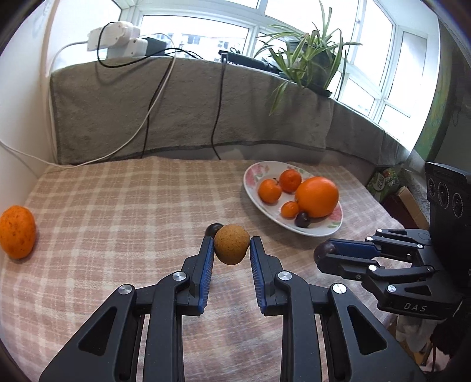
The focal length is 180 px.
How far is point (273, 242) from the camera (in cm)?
23.4
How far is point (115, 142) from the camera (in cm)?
29.2
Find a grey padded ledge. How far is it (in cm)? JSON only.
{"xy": [188, 109], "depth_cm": 30.2}
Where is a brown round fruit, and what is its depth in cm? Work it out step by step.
Location: (231, 248)
Endpoints: (224, 263), (237, 224)
Apparent size = √((237 - 224)² + (263 - 224)²) = 41 px
Real size ≈ 2.7 cm
Depth = focal length × real size / apparent size = 180 × 2.7 / 41 = 11.9 cm
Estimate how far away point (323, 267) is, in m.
0.132
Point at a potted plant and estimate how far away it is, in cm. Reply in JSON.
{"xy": [306, 62], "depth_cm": 21.6}
